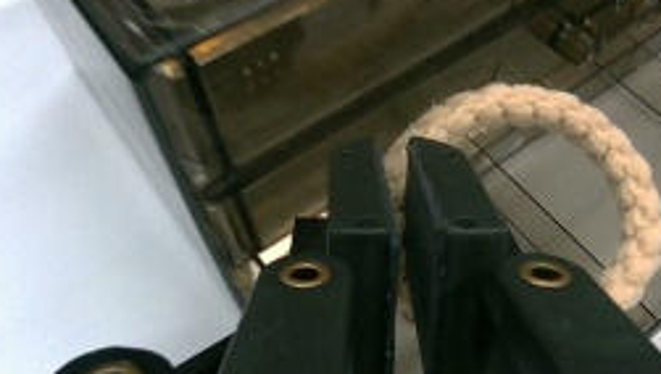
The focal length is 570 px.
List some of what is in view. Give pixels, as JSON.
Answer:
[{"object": "braided rope ring", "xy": [585, 161]}]

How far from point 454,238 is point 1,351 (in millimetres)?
149

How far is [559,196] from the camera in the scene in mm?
181

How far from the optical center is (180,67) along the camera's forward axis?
8.1cm

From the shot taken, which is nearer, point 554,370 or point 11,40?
point 554,370

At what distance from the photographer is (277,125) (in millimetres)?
104

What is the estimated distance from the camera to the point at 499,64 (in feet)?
0.462

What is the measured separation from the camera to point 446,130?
109 millimetres

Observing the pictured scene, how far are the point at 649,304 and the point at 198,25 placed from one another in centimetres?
14.8

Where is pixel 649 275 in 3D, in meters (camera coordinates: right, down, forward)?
(0.057, 0.016, 0.100)

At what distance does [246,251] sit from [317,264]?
2.10 inches

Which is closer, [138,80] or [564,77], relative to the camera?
[138,80]

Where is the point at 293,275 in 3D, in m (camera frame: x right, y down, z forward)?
(-0.005, 0.012, 0.076)

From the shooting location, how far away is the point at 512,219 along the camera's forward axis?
0.177m

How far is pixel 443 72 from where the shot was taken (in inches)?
5.03

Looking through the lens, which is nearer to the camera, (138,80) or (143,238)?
(138,80)

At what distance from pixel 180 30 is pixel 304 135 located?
1.42 inches

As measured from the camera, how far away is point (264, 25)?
86mm
